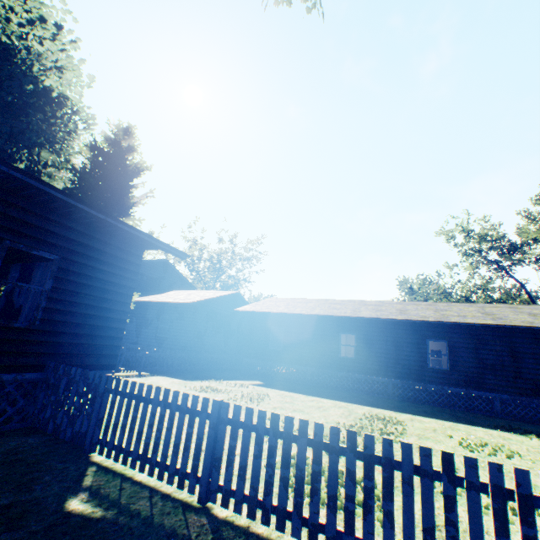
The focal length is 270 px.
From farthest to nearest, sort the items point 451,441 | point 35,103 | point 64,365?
point 35,103
point 451,441
point 64,365

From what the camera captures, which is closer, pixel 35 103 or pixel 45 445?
pixel 45 445

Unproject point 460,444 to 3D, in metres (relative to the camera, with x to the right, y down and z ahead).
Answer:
(5.52, 5.05, 7.83)

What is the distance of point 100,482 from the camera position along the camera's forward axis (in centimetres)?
388

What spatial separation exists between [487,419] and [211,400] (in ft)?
41.5

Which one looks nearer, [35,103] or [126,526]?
[126,526]

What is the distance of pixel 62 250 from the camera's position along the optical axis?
243 inches

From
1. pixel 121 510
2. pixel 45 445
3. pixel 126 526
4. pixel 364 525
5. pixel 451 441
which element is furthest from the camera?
pixel 451 441

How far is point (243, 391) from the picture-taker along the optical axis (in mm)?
12703

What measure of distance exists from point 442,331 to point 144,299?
20599 millimetres

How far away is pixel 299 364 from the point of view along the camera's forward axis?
18.4m

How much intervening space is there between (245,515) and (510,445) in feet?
31.2

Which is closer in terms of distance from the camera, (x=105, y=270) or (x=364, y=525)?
(x=364, y=525)

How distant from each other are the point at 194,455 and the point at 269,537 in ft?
4.50

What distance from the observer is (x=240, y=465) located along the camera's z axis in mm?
3559

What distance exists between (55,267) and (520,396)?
65.3 feet

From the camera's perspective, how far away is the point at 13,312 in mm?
9836

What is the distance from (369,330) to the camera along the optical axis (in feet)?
56.5

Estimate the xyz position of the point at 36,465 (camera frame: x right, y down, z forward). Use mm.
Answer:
(-3571, 2990, 4133)

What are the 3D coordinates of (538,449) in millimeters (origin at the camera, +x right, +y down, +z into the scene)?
(8336, 5562, 8375)

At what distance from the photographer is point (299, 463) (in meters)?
3.29

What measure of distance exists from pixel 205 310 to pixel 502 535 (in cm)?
2048

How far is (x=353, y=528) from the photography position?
289 cm
